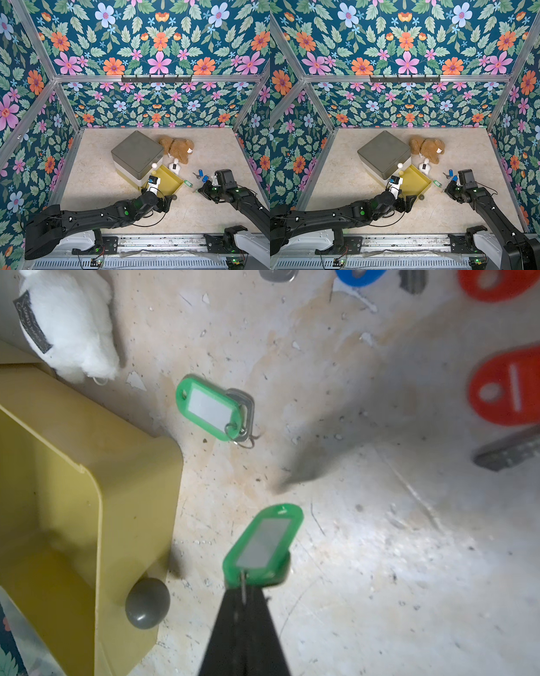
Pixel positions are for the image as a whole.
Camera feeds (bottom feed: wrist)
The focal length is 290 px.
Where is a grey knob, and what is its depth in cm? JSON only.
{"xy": [147, 604], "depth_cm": 18.5}
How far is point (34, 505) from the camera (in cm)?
32.0
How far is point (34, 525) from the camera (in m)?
0.323
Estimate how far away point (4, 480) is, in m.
0.277
